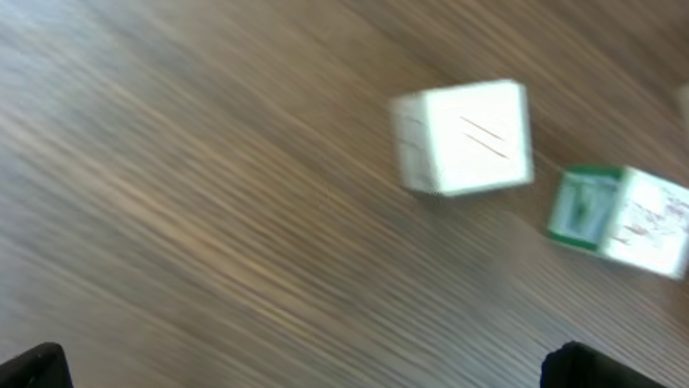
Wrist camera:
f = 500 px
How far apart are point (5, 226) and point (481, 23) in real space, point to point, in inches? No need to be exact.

7 inches

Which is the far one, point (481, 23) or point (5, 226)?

Point (481, 23)

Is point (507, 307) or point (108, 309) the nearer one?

Point (108, 309)

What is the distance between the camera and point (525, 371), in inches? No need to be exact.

8 inches

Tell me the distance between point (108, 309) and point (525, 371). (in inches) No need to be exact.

6 inches

